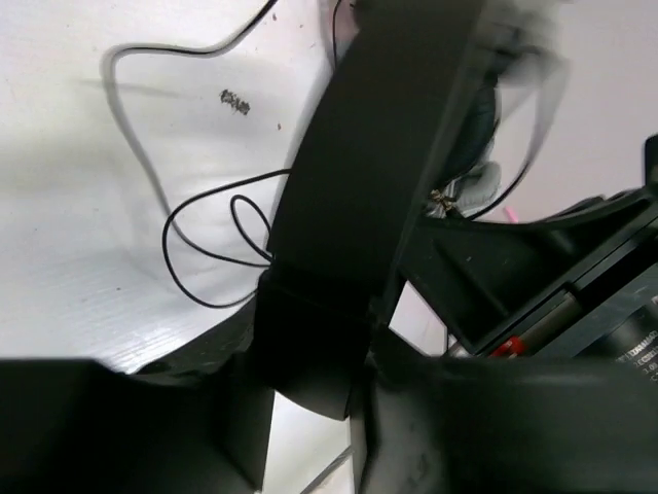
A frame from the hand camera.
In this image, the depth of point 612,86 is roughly 0.61m.
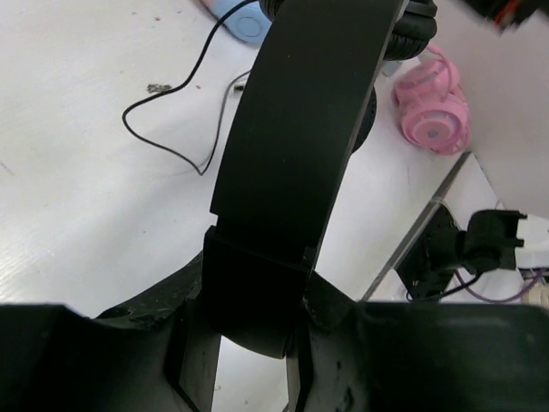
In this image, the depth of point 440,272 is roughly 0.61m.
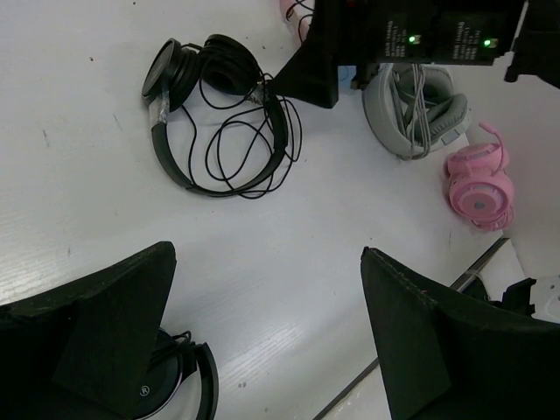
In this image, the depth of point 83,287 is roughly 0.09m.
